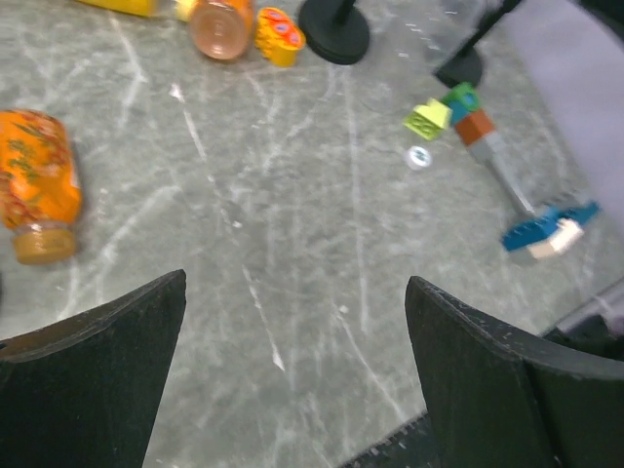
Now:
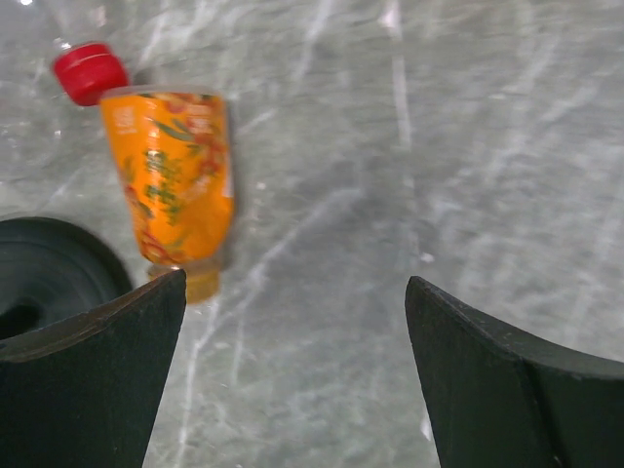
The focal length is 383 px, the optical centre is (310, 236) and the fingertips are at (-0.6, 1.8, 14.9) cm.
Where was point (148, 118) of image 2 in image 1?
[9, 122]
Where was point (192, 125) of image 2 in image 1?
[42, 129]
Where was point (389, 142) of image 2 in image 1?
[191, 156]
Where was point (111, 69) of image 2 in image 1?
out of view
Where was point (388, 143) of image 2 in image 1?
[191, 157]
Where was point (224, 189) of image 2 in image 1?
[71, 180]
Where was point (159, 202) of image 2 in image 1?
[19, 168]
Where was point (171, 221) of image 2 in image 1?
[28, 182]
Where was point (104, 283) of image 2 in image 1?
out of view
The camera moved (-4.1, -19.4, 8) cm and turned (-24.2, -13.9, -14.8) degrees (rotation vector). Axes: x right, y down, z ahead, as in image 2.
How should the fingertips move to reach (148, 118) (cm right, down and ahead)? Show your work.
Same point in image 1: (9, 122)
Lens distortion: small
Without the rotation = (9, 122) rotated by (24.2, 13.9, 14.8) degrees = (141, -134)
Shift in y = -134 - 118 = -252 px
Pixels from centre = -134 - 236 = -370 px
Depth = (focal length * move down - pixels from centre * move ahead) / shift = (383 * (-19.4) - (-370) * 8) / (-252) = (-7430.2 - (-2960)) / (-252) = -4470.2 / (-252) = 17.7 cm
Right of the camera = (x - centre x) * depth / focal length = (148 - 310) * 17.7 / 383 = -7.5 cm
Down from the camera = (y - centre y) * depth / focal length = (118 - 236) * 17.7 / 383 = -5.5 cm
Offset = (right, down, depth) - fingertips = (-7.5, -5.5, 17.7) - (-0.6, 1.8, 14.9) = (-6.9, -7.3, 2.8) cm
Between the fingers? no
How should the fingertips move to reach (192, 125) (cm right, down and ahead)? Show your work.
Same point in image 1: (42, 129)
Lens distortion: small
Without the rotation = (42, 129) rotated by (24.2, 13.9, 14.8) degrees = (173, -119)
Shift in y = -119 - 125 = -244 px
Pixels from centre = -119 - 236 = -355 px
Depth = (focal length * move down - pixels from centre * move ahead) / shift = (383 * (-19.4) - (-355) * 8) / (-244) = (-7430.2 - (-2840)) / (-244) = -4590.2 / (-244) = 18.8 cm
Right of the camera = (x - centre x) * depth / focal length = (192 - 310) * 18.8 / 383 = -5.8 cm
Down from the camera = (y - centre y) * depth / focal length = (125 - 236) * 18.8 / 383 = -5.4 cm
Offset = (right, down, depth) - fingertips = (-5.8, -5.4, 18.8) - (-0.6, 1.8, 14.9) = (-5.2, -7.2, 3.9) cm
Between the fingers? no
